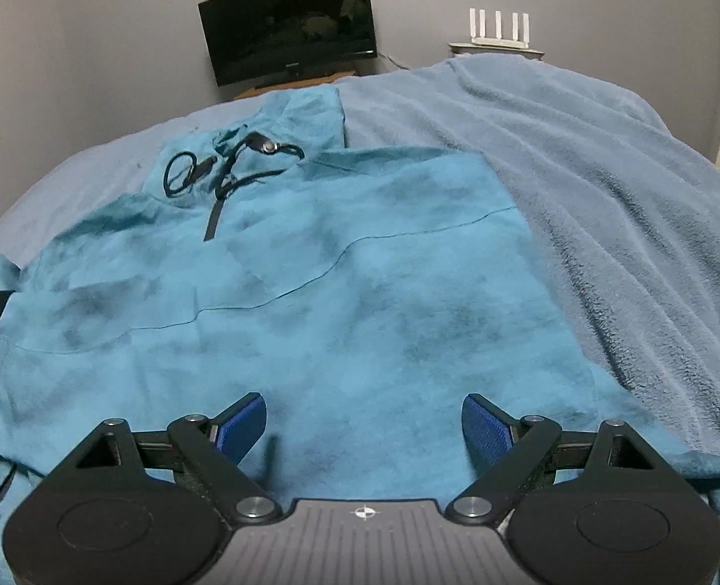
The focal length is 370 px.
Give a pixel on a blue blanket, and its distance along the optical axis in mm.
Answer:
(611, 173), 311 mm

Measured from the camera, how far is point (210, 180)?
0.451 meters

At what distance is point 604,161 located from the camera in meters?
0.329

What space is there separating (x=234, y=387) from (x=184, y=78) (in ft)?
7.174

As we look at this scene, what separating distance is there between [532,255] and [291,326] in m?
0.192

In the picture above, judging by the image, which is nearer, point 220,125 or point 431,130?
point 431,130

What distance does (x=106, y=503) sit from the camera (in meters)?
0.047

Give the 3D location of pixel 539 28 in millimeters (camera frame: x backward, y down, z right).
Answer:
(-1372, -1402, 929)

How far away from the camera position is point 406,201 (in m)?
0.354

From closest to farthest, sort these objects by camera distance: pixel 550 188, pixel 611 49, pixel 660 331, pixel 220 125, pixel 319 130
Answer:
pixel 660 331, pixel 550 188, pixel 319 130, pixel 220 125, pixel 611 49

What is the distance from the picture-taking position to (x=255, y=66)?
5.047 feet

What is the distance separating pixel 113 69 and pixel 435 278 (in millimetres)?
2529

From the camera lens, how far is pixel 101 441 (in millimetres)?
70

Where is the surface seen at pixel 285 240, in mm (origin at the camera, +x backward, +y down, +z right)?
(-350, -51, -73)

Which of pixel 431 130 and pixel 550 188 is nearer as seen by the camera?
pixel 550 188

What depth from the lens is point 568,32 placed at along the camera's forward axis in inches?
53.05

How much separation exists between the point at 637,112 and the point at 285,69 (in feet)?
5.272

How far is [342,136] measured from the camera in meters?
0.480
